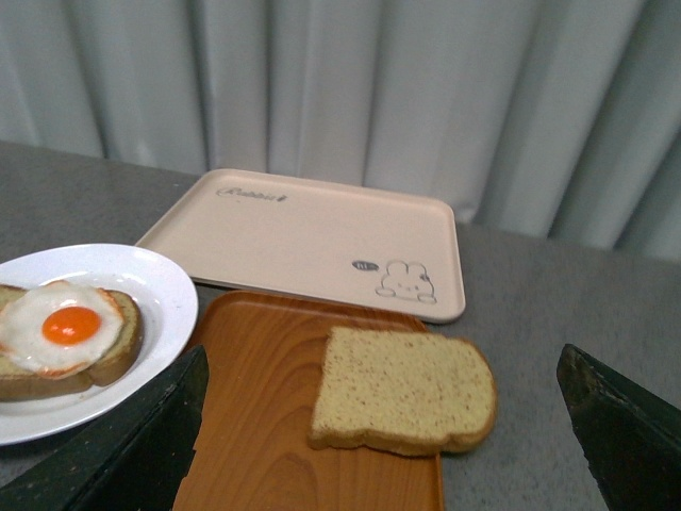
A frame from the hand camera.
Input: Report the distance the wooden tray at (263, 340) lies ahead of the fingertips along the gripper's heading. Measure in centimeters.
Output: Roughly 23.3 cm.
Input: Report fingertip-to-plate at (164, 292) range. Measure in centimeters.
Output: Roughly 35.9 cm.
Input: If I wanted my jaws lined up with the wooden tray at (263, 340), how far would I slide sideways? Measure in centimeters.
Output: Left 8.2 cm.
